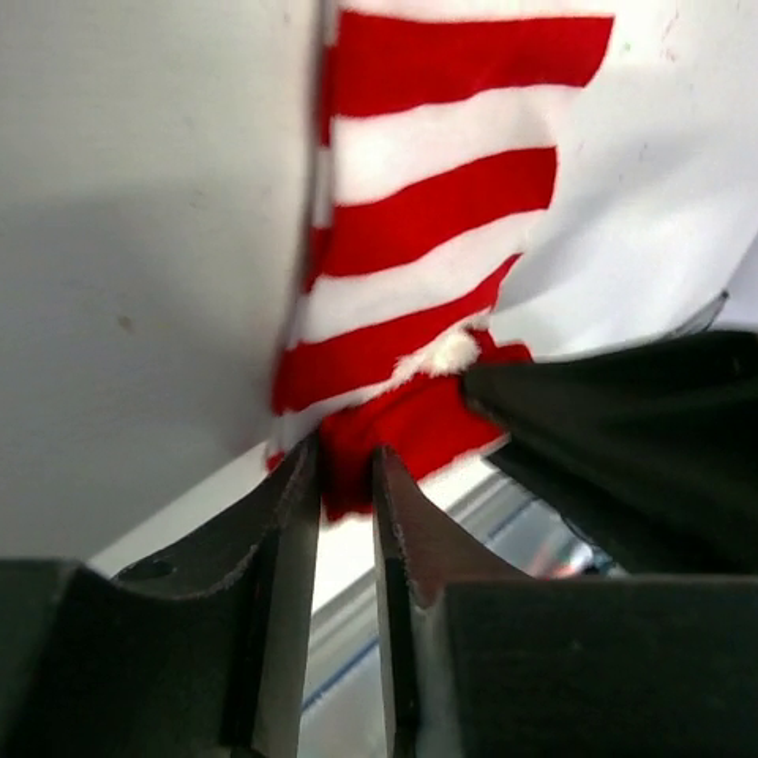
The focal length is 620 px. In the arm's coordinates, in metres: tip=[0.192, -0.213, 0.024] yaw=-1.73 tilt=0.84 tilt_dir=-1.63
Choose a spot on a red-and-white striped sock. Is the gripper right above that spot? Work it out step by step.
Red-and-white striped sock: pixel (444, 93)
Where the gripper would land: (345, 456)
Error right in the image ≈ 0.046 m
Error up in the image ≈ 0.069 m
Image right, in the arm's axes = (cos(yaw), sin(yaw)) = (cos(-1.73), sin(-1.73)) = (-0.159, -0.987)
Image up, in the arm's axes = (-sin(yaw), cos(yaw)) = (0.987, -0.159)
Move = error right × image right + error up × image up = 0.046 × (-0.159, -0.987) + 0.069 × (0.987, -0.159) = (0.061, -0.056) m
Goal = tip + move = (0.192, -0.213) + (0.061, -0.056) = (0.253, -0.269) m
Distance to move = √(0.061² + (-0.056)²) = 0.083 m
Lined up (within 0.02 m)? 0.083 ≥ 0.02, so no
